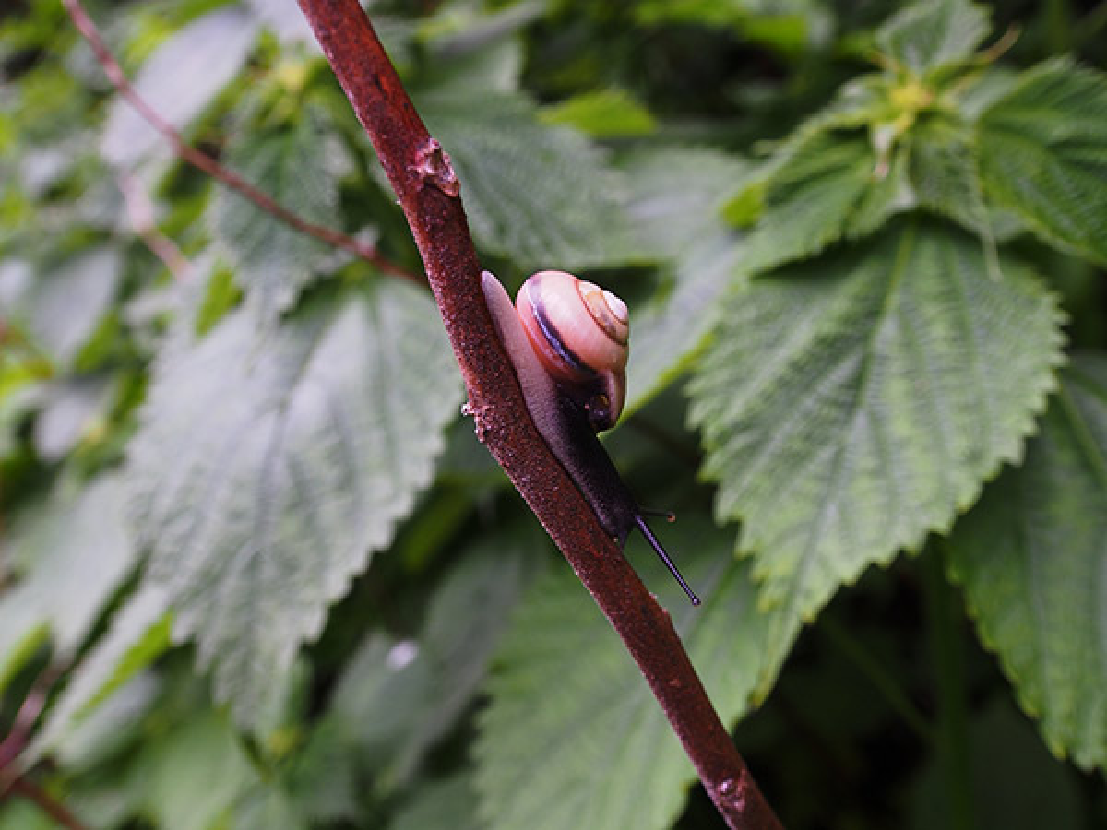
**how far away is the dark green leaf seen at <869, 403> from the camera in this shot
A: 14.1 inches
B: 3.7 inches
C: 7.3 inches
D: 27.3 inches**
C

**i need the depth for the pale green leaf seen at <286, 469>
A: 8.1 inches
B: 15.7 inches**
A

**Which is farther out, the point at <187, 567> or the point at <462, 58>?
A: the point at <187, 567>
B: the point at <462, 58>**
B

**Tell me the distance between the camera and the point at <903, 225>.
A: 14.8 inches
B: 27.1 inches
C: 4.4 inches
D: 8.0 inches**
D

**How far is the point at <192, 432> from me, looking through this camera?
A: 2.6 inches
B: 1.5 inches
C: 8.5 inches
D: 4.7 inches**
C

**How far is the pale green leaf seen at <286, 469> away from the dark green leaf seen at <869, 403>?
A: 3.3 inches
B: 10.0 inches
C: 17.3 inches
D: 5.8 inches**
A

